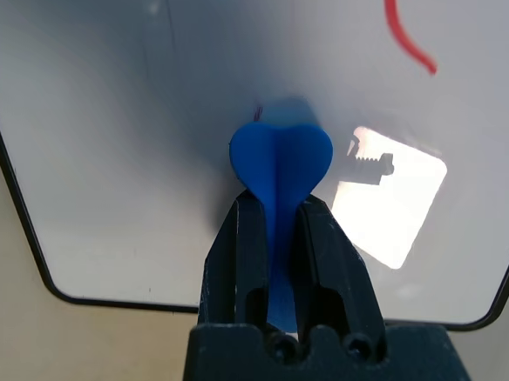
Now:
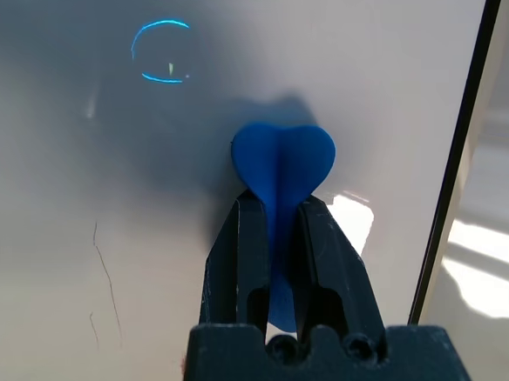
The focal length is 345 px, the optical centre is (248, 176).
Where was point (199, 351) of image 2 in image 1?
on the gripper
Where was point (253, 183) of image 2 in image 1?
on the gripper
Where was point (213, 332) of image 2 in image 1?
on the gripper
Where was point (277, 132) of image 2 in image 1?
on the gripper
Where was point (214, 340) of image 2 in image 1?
on the gripper
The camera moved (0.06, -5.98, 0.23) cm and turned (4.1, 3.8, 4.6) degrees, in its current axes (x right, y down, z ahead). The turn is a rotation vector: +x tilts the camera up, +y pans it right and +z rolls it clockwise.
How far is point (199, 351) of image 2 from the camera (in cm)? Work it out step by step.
Same point in image 1: it moves with the camera, so can't triangulate
Depth ~ 5.6 cm
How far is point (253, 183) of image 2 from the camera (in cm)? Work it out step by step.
Same point in image 1: it moves with the camera, so can't triangulate
Depth ~ 10.6 cm
